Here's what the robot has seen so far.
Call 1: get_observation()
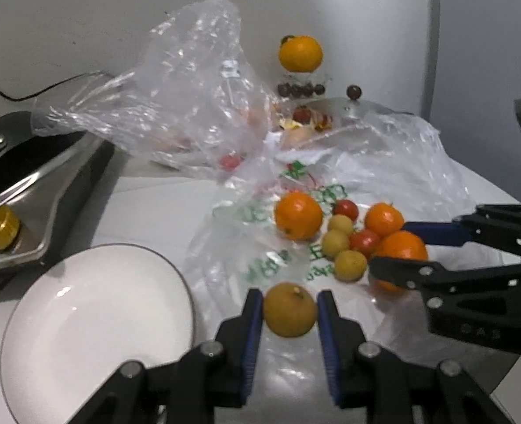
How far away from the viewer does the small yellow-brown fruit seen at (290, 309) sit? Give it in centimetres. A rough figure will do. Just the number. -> 11
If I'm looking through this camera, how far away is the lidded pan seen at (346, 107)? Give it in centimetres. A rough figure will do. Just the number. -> 42
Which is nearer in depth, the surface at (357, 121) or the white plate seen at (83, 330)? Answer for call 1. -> white plate seen at (83, 330)
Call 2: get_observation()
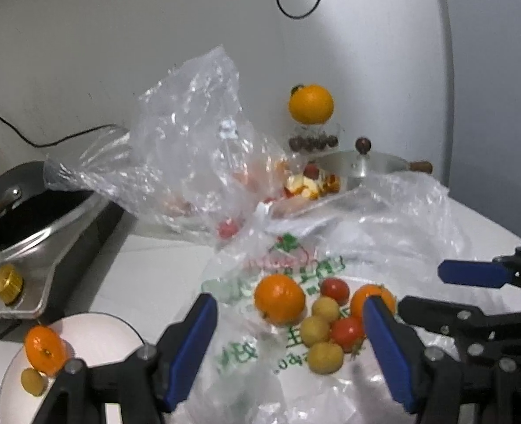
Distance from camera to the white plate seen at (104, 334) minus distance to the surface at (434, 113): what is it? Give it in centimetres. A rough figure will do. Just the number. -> -51
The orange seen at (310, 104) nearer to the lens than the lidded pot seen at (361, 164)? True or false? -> false
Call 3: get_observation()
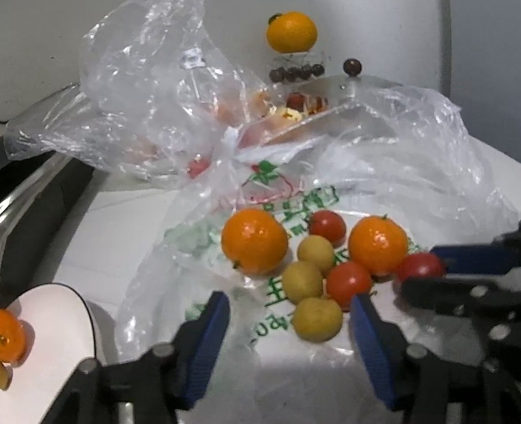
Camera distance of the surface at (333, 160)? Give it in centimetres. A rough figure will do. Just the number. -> 24
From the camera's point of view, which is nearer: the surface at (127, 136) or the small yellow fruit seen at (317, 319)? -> small yellow fruit seen at (317, 319)
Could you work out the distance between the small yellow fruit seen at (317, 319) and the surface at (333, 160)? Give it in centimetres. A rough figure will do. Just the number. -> 16
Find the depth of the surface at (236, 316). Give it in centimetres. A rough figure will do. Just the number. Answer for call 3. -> 16
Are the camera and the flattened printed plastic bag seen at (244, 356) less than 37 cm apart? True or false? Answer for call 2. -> true
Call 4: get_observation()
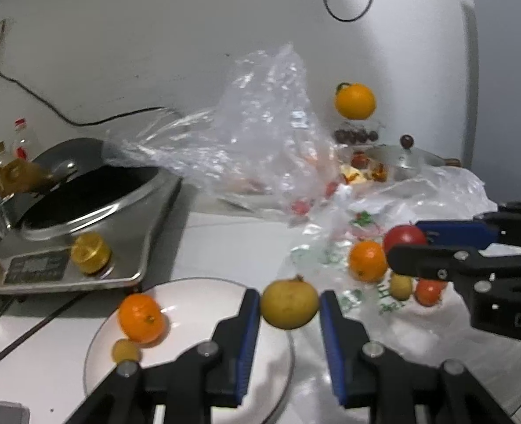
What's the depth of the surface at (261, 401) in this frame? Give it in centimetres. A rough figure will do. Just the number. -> 15
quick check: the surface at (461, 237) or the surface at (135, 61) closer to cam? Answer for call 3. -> surface at (461, 237)
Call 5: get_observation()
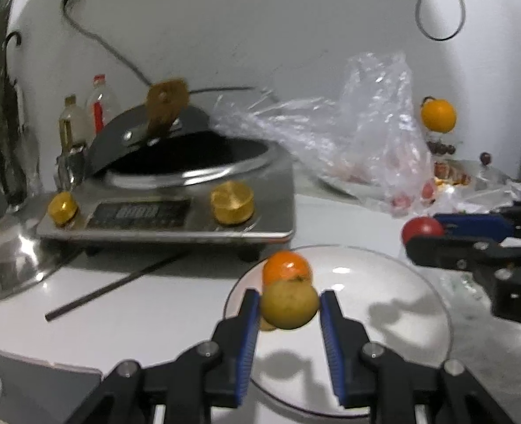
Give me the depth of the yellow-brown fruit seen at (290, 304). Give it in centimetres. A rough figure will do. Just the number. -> 11
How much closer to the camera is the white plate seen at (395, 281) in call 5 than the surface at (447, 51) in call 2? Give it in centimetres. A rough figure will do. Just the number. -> 42
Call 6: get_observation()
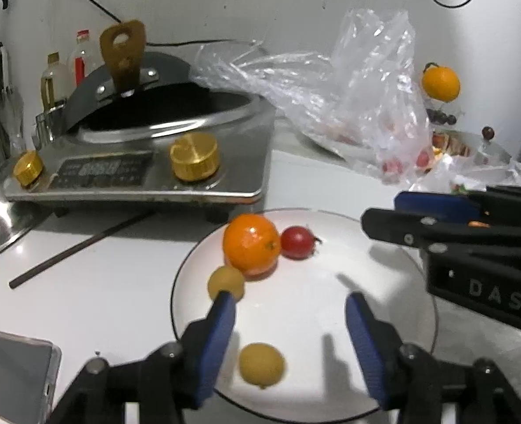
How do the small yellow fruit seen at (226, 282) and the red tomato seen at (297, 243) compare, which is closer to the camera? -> small yellow fruit
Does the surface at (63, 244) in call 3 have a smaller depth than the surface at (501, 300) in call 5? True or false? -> false
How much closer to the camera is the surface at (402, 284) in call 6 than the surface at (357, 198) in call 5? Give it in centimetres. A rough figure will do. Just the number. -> 26
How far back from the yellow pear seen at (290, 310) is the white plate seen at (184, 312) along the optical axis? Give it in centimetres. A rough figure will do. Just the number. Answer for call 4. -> 14
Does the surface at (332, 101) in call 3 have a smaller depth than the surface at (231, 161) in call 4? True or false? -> true
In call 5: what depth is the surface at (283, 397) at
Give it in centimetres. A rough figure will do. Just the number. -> 13
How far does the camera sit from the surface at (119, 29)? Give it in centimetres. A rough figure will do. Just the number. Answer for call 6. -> 13
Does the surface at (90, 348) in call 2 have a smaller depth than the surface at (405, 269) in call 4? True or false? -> false
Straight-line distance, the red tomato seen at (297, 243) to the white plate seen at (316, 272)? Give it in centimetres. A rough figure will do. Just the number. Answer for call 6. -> 3
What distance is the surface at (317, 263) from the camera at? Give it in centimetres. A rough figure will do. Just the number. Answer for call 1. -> 22
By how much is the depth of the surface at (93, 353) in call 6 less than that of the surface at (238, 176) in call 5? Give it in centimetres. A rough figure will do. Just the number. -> 17
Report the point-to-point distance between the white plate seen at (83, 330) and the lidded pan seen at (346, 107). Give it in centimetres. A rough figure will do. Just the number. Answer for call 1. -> 47
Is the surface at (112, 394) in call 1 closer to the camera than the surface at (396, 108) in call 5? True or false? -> true
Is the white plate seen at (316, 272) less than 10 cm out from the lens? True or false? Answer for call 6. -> false
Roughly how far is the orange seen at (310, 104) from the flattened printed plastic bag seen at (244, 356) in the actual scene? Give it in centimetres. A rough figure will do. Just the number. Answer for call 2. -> 48
